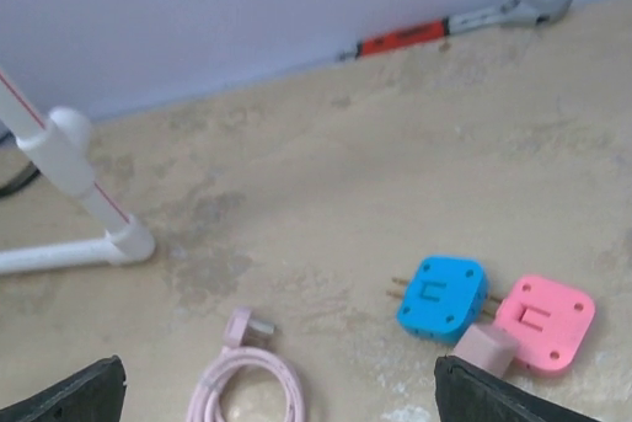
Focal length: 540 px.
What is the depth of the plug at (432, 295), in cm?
39.8
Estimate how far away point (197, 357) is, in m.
0.47
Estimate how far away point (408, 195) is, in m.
0.48
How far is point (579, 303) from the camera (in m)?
0.36
